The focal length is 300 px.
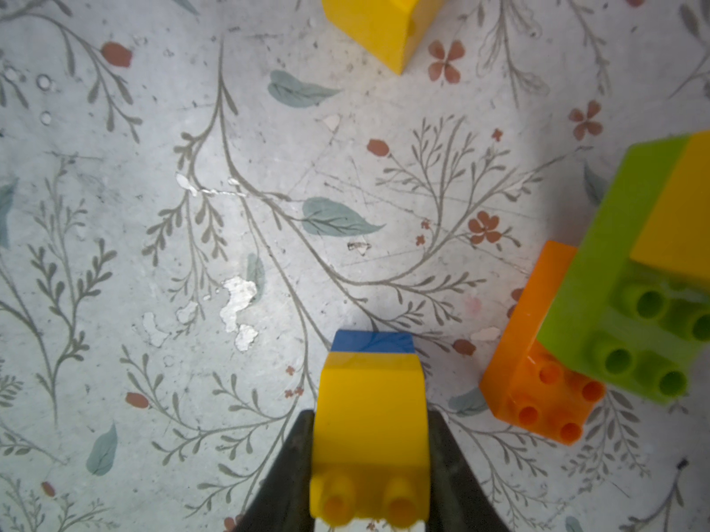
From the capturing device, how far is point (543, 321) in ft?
0.32

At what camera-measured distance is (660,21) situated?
9.4 centimetres

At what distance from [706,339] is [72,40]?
220mm

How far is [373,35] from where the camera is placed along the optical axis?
0.297 feet

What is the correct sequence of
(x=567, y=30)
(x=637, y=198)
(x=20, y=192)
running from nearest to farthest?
1. (x=637, y=198)
2. (x=567, y=30)
3. (x=20, y=192)

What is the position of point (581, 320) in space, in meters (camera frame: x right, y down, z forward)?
(0.066, 0.015, 0.083)

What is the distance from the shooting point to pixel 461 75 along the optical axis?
103 mm

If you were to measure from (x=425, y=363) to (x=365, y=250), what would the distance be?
0.05 m

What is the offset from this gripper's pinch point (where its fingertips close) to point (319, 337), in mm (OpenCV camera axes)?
(-21, -21, 32)

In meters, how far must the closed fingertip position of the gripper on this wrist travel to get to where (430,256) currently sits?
0.06

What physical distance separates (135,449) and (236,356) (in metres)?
0.07

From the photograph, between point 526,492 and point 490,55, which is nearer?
point 490,55

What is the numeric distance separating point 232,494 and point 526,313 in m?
0.15

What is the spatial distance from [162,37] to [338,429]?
5.46 inches

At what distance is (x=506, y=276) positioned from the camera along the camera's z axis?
0.12m

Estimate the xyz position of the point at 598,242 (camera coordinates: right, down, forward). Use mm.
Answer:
(73, -7, 85)

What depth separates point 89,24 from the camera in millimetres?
111

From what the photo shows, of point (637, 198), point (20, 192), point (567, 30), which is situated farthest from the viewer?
point (20, 192)

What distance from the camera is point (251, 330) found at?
0.426 ft

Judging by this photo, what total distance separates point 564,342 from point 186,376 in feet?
0.49

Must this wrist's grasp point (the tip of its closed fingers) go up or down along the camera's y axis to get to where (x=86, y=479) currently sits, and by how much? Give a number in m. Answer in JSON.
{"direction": "down", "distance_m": 0.047}

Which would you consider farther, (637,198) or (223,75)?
(223,75)

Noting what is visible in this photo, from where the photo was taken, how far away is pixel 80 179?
123 millimetres

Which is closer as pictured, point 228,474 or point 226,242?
point 226,242

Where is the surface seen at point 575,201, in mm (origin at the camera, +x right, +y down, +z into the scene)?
(84, -23, 108)

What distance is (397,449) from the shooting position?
0.08 m

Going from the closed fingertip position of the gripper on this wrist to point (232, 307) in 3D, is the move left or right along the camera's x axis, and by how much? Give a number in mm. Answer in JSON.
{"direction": "left", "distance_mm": 57}
